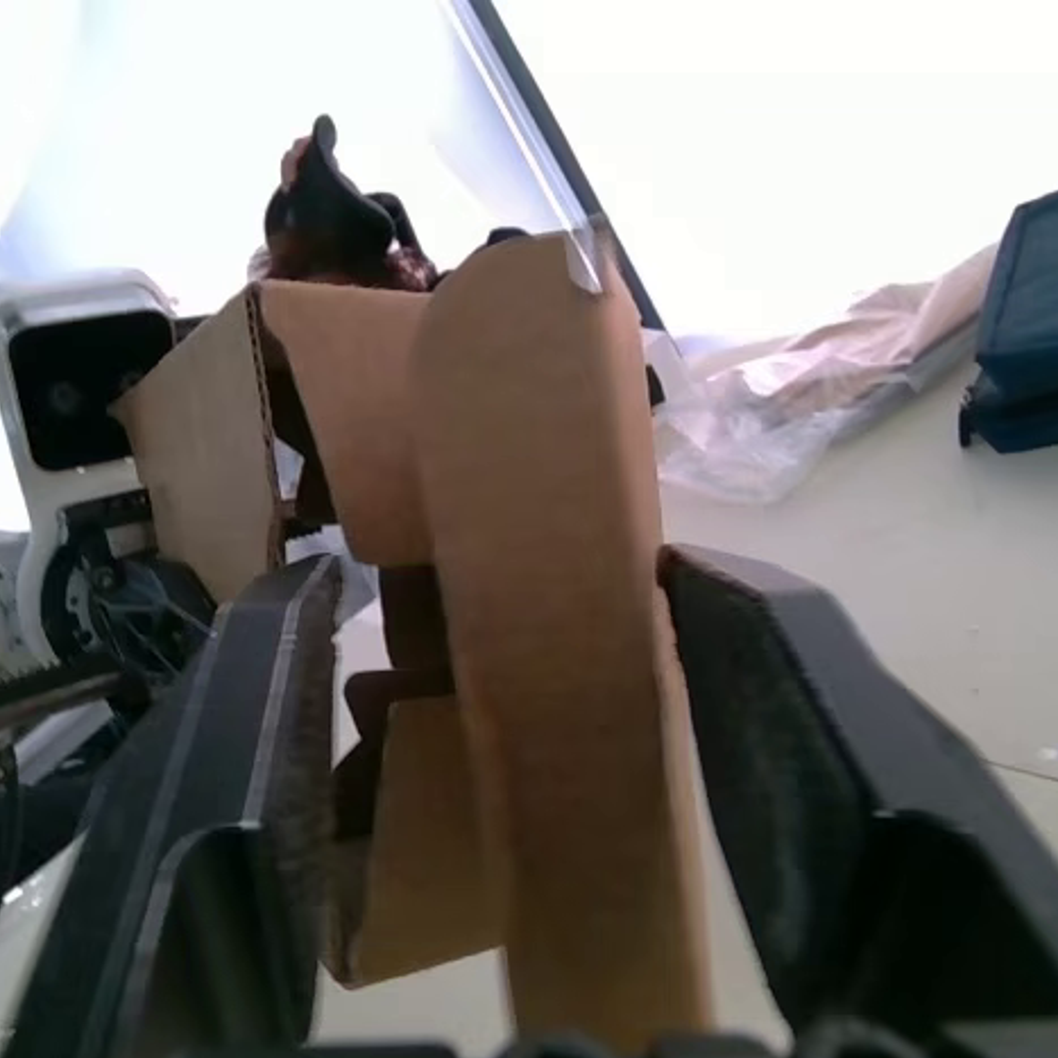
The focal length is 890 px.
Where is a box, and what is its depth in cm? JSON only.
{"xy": [467, 424], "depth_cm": 9.3}
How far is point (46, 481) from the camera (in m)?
0.218
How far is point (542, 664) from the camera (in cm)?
9.3
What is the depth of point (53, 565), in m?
0.225
